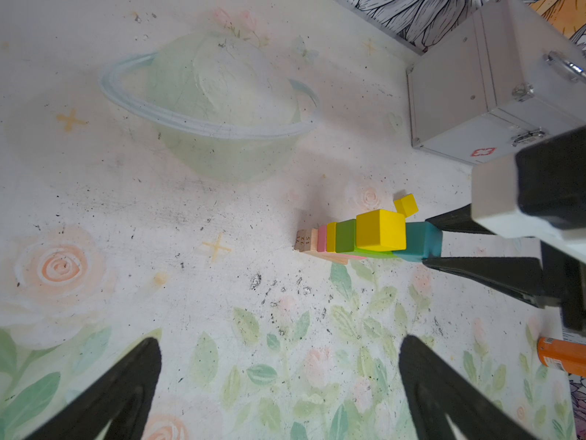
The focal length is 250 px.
Q: What's the range from the camera to pixel [303, 99]? No need to be exact. Spell it out.
A: three hundred sixty-four millimetres
Q: Estimate the camera's range to pixel [183, 366]. No need to be exact. Spell it out.
A: two hundred forty-eight millimetres
Q: Quick check: how far is pixel [183, 366] from pixel [89, 225]? No need to be exact. Spell it out.
A: one hundred fifty-eight millimetres
Q: How far off is pixel [173, 301] from whoever took this picture? No need to be exact. Spell it out.
A: two hundred fifty-one millimetres
Q: Camera distance of pixel [426, 391]? No need to be exact. Spell it out.
A: eighty-five millimetres
Q: If you stretched a string from pixel [303, 99] straight to pixel [426, 391], how long would it be? No need to be exact. Spell it out.
A: three hundred fifty-seven millimetres
Q: distance from camera to pixel [485, 47]? No need to be exact. Spell it out.
A: three hundred sixty millimetres
